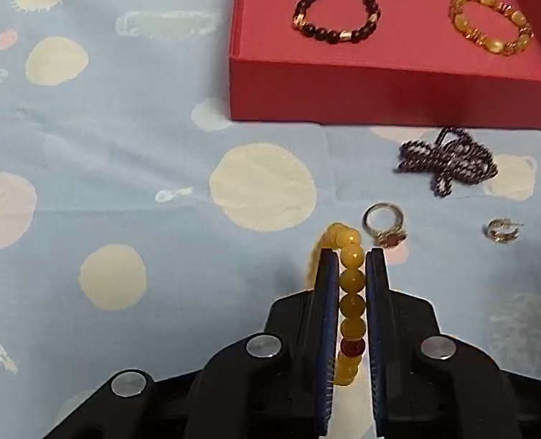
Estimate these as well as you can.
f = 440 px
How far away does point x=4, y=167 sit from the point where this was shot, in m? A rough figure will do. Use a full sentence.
The z-distance from the camera to point x=4, y=167 is 0.22 m.
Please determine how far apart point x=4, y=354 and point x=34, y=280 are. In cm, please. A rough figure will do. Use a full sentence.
Going straight from point x=4, y=354 to point x=34, y=280 covers 4 cm.
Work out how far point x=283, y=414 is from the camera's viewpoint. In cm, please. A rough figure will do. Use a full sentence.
In camera coordinates, point x=283, y=414 has a depth of 7 cm.
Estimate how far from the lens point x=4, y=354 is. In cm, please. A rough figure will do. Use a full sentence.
Point x=4, y=354 sits 18 cm from the camera.
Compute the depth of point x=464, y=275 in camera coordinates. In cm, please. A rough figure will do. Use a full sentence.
Seen from the camera, point x=464, y=275 lies at a depth of 21 cm.
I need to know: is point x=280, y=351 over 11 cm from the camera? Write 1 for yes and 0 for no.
0
